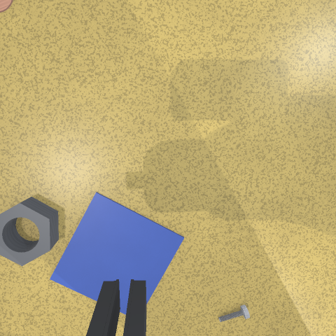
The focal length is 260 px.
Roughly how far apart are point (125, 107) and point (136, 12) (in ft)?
0.217

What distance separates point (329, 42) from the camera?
20.5cm

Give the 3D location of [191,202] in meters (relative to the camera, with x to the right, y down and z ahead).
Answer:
(0.018, 0.027, 0.206)

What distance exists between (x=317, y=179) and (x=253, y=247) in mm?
73

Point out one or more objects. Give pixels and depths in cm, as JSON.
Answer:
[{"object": "bolt", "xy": [236, 314], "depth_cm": 21.4}, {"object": "nut", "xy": [14, 241], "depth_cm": 18.2}, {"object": "tile", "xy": [115, 251], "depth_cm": 20.0}]

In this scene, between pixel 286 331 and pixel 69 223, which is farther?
pixel 286 331

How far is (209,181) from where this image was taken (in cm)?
20.5

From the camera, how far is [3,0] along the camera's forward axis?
0.172 meters

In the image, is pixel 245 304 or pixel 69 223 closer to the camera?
pixel 69 223

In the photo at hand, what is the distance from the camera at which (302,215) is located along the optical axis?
218mm

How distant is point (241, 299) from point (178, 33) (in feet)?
0.699

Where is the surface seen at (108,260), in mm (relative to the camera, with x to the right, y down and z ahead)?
(-46, 71, 200)

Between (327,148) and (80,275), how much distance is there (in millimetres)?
215

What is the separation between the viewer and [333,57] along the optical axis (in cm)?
20.6

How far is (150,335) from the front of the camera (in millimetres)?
214

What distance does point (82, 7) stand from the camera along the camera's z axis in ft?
0.593

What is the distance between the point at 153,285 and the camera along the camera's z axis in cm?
20.7

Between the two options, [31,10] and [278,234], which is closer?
[31,10]
